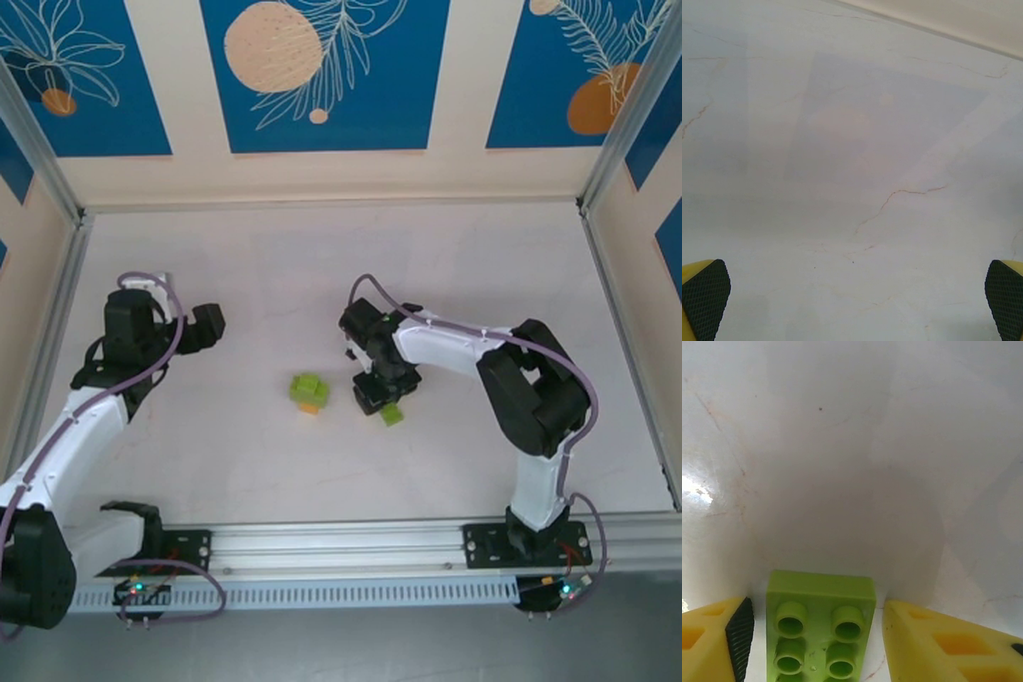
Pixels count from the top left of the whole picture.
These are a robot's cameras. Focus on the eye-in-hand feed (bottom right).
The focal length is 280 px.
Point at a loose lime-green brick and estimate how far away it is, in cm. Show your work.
Pixel: (820, 626)
Edge pixels: (766, 626), (871, 626)
Size in the image = 871 − 766 = 105 px
Real size ≈ 3.2 cm
Depth = focal length × real size / size in the image = 280 × 3.2 / 105 = 8.5 cm
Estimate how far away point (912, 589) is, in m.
0.088
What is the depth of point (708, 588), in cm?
9.1
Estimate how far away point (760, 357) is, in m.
0.062
